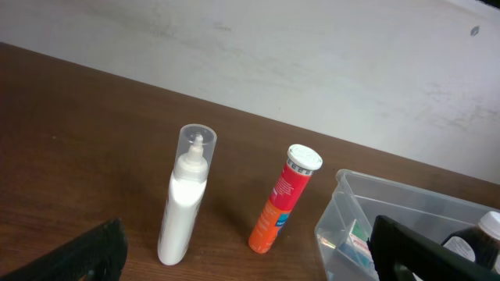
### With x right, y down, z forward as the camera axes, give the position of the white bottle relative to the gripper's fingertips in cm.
-4.0, -3.7, 10.5

